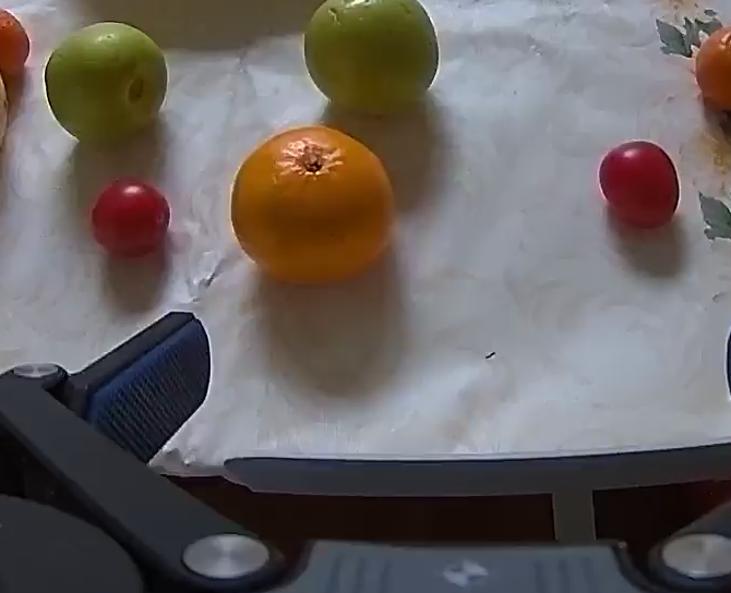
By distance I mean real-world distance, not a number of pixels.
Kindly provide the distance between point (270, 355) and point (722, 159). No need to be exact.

20 centimeters

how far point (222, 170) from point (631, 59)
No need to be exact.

18 centimeters

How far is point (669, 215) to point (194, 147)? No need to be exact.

19 centimeters

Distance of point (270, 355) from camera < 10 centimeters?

no

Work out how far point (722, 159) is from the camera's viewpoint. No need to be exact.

31 centimeters

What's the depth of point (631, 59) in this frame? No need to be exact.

34 centimeters

